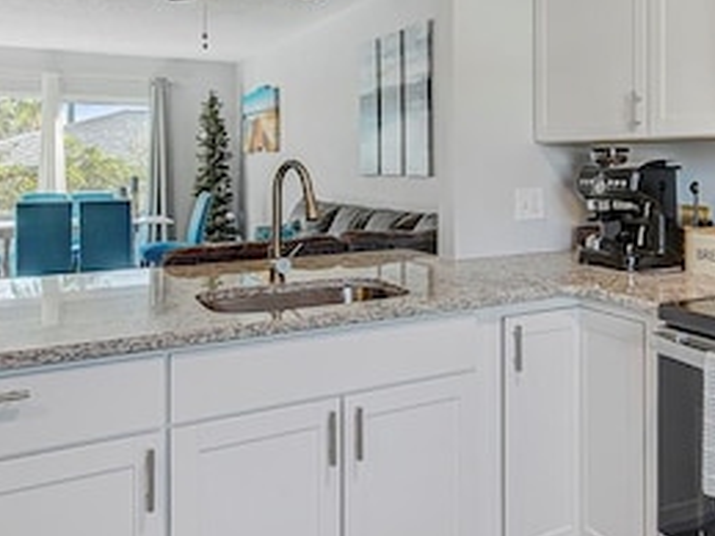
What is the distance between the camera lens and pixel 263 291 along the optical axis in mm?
2215

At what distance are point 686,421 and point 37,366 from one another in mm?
1393

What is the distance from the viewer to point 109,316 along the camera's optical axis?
72.0 inches

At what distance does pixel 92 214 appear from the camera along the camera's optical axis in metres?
5.26

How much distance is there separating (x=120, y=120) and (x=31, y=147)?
0.83 meters

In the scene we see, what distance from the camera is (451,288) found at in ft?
6.81

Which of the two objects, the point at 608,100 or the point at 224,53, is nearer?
the point at 608,100

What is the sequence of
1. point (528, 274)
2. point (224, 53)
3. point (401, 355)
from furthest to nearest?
point (224, 53) → point (528, 274) → point (401, 355)

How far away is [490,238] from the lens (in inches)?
106

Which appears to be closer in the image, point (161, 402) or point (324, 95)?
point (161, 402)

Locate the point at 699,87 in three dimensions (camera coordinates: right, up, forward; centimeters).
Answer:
(101, 53, 200)

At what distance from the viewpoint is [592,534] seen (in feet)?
7.08

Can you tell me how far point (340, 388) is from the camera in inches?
72.0

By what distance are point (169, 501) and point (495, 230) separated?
1.48m

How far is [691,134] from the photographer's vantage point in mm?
2049

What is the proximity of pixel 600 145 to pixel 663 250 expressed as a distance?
1.83 feet

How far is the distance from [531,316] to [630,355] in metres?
0.29

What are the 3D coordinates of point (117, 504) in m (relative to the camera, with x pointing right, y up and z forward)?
(-0.46, -0.46, 1.66)

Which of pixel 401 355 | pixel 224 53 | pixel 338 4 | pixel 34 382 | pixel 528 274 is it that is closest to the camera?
pixel 34 382

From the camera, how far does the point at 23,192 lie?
7.86 m

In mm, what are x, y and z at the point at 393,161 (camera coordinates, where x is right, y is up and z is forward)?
(268, 715, 4837)

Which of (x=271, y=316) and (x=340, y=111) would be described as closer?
(x=271, y=316)

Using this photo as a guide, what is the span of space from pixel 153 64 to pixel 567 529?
6.98m
